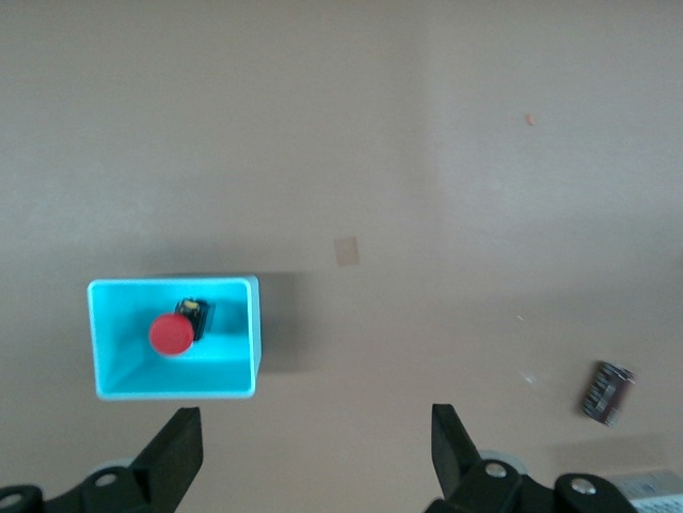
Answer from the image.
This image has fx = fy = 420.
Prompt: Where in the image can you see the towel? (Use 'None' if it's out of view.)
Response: None

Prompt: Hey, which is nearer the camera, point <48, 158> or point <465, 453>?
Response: Point <465, 453>

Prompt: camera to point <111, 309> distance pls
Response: Around 388 millimeters

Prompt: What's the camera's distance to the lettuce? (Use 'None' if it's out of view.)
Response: None

